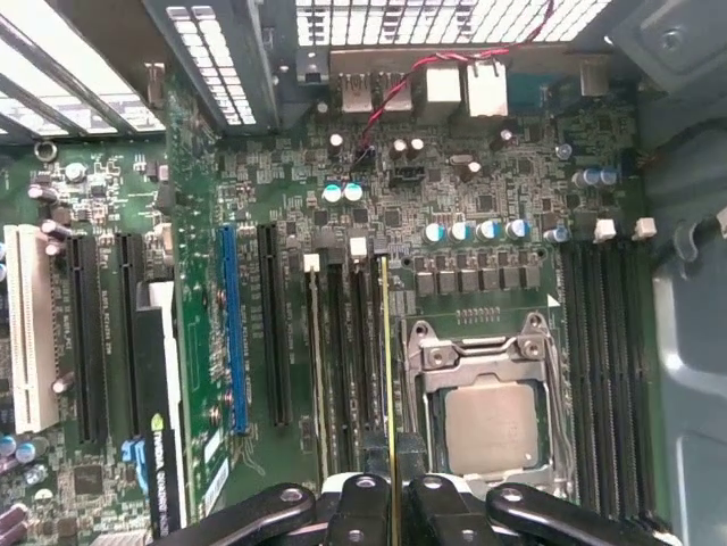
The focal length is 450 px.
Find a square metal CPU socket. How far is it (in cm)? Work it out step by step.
Position in the image: (491, 421)
Endpoints: (445, 428), (537, 428)
Apparent size = 537 - 445 = 92 px
Physical size: about 4.4 cm
Depth = focal length * physical size / apparent size = 450 * 4.4 / 92 = 21.5 cm
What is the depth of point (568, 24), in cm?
17.0
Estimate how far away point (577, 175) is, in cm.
22.0
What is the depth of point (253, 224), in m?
0.207
